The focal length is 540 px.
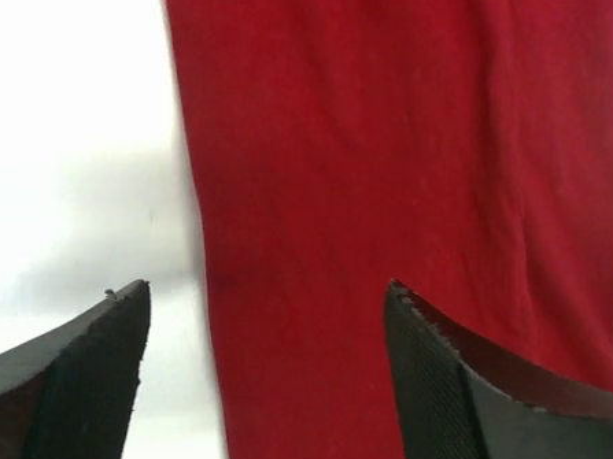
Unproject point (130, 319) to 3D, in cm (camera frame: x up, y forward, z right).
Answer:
(-2.2, 12.7, -4.2)

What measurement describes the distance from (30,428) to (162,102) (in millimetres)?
146

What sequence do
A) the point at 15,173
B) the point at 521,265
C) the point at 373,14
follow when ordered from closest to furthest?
the point at 15,173 < the point at 373,14 < the point at 521,265

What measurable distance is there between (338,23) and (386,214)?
3.22 inches

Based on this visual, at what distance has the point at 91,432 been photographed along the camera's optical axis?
0.334 feet

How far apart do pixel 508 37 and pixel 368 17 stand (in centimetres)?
6.7

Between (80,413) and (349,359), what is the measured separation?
0.16 meters

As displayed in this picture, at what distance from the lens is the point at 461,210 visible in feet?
0.81

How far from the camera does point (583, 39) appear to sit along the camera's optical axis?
0.837ft

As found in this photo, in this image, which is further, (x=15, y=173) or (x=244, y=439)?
(x=244, y=439)

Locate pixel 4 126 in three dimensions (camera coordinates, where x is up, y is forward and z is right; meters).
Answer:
(0.036, 0.183, -0.106)

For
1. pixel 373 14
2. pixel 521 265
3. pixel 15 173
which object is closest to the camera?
pixel 15 173

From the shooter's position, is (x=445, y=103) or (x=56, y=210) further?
(x=445, y=103)

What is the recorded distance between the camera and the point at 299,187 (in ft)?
0.72

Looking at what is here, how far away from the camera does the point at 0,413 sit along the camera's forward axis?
6.9 cm

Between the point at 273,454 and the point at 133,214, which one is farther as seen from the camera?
the point at 273,454

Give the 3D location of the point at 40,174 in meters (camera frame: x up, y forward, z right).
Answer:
(0.020, 0.190, -0.096)

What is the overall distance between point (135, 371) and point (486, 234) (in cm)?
17.9

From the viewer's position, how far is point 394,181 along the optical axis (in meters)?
0.23

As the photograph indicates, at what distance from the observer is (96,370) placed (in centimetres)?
10.4

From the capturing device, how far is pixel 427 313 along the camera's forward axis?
0.410 ft

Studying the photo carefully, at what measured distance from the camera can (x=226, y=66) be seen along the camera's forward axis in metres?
0.20

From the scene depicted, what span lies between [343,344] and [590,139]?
0.520 ft
